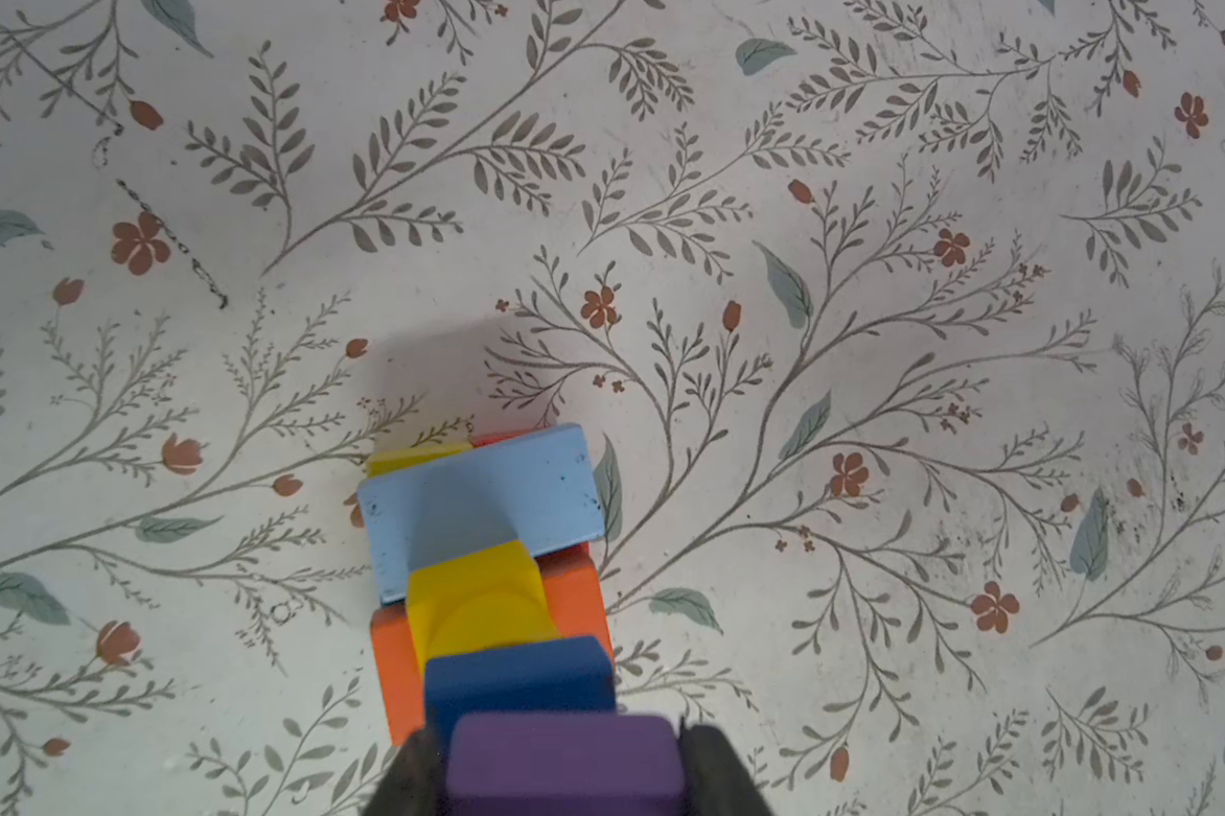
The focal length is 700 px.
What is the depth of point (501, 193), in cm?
23.3
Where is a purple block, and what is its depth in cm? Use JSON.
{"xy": [563, 784], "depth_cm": 8.0}
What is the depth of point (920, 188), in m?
0.264
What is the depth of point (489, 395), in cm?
23.0
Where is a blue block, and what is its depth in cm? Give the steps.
Pixel: (487, 496)
Endpoints: (370, 544), (593, 480)
Span in pixels = √((593 - 370)² + (544 - 480)²) = 232 px
Real span ≈ 5.9 cm
Distance = focal length × real span / span in pixels = 700 × 5.9 / 232 = 17.8 cm
